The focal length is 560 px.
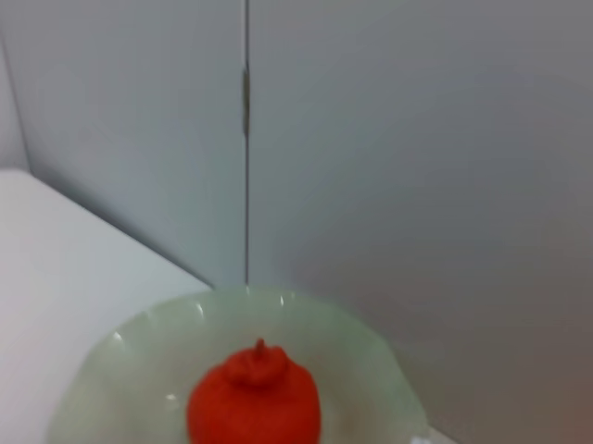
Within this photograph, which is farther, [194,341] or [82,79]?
[82,79]

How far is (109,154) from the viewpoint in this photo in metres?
0.560

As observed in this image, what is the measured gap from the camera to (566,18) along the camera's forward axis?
0.241 m

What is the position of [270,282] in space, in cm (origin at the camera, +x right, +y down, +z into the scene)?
(-2.7, 4.9, 46.1)

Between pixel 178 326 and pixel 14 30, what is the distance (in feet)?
1.312

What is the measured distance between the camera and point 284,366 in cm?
35.2

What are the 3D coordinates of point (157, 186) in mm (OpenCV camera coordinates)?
(-134, -35, 522)

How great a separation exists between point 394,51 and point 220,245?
0.248 m

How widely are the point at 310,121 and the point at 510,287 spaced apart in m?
0.157

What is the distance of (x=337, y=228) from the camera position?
15.14 inches

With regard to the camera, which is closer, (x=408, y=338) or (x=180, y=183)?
(x=408, y=338)

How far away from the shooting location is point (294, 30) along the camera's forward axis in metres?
0.342

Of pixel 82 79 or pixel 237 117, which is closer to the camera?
pixel 237 117

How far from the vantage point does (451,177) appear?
309mm

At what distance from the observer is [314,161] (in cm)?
37.3

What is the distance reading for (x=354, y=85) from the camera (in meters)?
0.328

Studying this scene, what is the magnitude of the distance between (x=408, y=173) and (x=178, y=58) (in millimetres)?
208

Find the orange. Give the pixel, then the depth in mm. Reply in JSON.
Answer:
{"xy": [256, 403], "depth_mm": 344}

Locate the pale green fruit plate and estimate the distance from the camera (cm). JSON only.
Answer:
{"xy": [371, 369], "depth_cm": 38.3}
